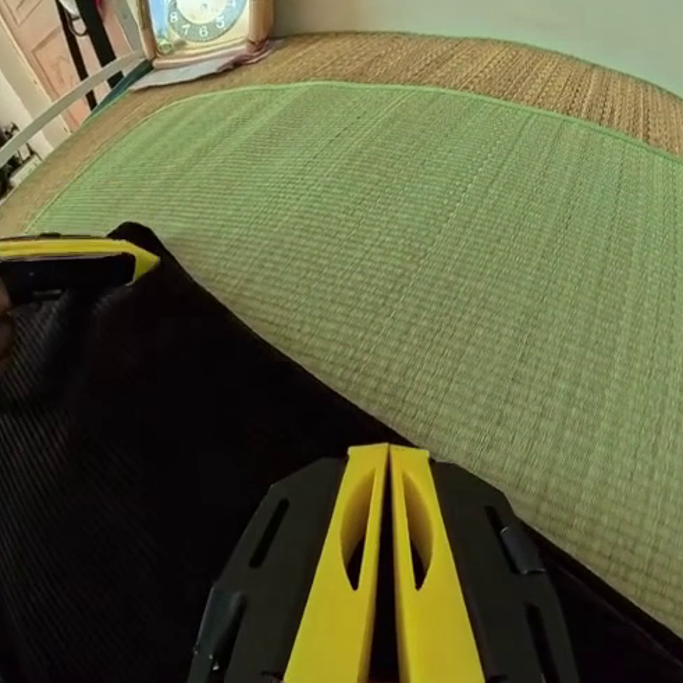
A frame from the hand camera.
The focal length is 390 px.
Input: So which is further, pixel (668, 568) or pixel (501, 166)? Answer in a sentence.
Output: Pixel (501, 166) is more distant.
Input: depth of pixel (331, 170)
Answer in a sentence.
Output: The depth is 372 millimetres.
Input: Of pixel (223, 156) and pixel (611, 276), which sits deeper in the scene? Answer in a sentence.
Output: Pixel (223, 156) is farther.
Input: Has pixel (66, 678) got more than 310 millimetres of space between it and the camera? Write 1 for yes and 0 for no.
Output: 0
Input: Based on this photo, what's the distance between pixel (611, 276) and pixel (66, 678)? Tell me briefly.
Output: Close to 463 millimetres.
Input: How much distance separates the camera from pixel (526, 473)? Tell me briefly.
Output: Roughly 184 millimetres from the viewpoint.
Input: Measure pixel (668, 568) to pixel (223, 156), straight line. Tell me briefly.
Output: Around 549 millimetres, point to point.
